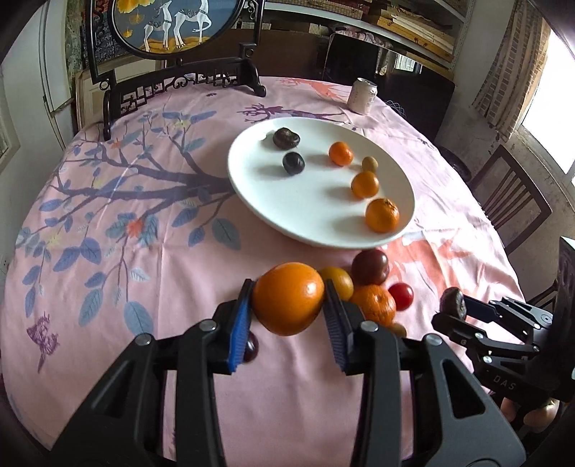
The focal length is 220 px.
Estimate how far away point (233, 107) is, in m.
0.404
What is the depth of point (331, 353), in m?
0.169
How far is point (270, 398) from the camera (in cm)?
13.8
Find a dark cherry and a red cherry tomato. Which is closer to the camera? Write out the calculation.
Dark cherry: pixel (292, 161), depth: about 27.1 cm
Red cherry tomato: pixel (402, 292), depth: about 18.8 cm
Compare the depths: 18.8 < 27.1
Answer: red cherry tomato
